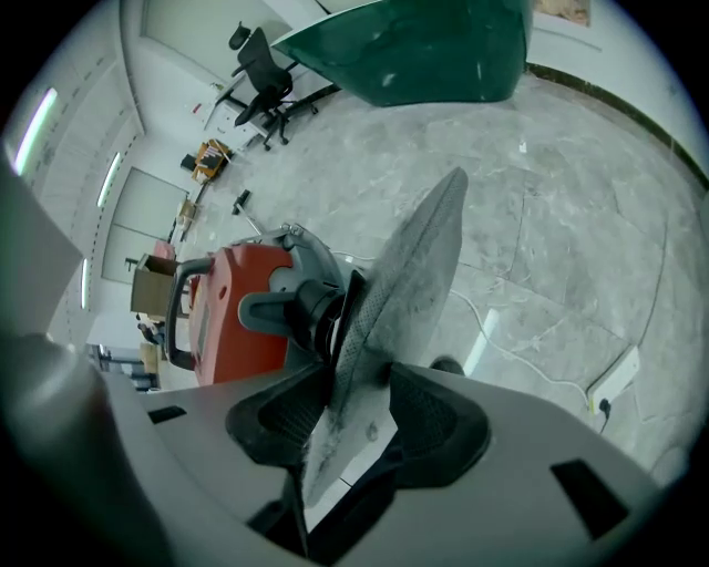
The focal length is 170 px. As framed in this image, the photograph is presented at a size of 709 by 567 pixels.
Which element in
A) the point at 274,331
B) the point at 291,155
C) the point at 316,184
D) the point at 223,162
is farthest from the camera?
the point at 223,162

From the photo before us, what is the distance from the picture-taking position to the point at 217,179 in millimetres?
2616

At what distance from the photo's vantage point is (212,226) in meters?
1.77

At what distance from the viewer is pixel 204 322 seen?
0.464 feet

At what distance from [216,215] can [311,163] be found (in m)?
1.84

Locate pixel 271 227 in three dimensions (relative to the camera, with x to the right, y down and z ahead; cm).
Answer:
(-49.7, -33.1, 91.3)

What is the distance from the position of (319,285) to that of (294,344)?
2.54 inches

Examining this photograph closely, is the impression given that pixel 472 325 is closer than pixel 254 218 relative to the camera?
Yes

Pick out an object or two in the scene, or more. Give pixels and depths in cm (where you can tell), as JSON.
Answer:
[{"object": "flat grey mesh-faced cloth panel", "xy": [409, 265]}, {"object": "black round collar", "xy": [301, 311], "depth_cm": 12.5}]

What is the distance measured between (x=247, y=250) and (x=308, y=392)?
5.84 inches

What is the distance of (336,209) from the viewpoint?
685 mm

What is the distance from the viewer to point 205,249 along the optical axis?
1.71 metres

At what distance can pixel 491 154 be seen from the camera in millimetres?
405

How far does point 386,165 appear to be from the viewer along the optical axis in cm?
60.5

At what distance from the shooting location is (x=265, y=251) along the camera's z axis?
0.17 metres

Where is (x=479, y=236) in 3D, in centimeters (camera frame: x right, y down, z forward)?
(35.2, -13.3, 40.6)

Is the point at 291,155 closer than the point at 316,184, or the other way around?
the point at 316,184

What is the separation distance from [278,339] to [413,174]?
668 mm
